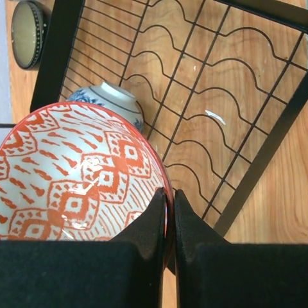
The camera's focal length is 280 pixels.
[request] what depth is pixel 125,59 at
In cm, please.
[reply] approximately 42.0 cm
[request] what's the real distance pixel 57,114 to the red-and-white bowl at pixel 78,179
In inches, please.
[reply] approximately 2.1 in
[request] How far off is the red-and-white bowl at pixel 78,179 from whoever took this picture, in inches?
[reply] approximately 7.5 in
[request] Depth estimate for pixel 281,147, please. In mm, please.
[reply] approximately 294 mm
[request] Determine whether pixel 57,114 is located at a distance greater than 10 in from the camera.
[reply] no
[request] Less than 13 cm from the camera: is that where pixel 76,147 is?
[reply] no
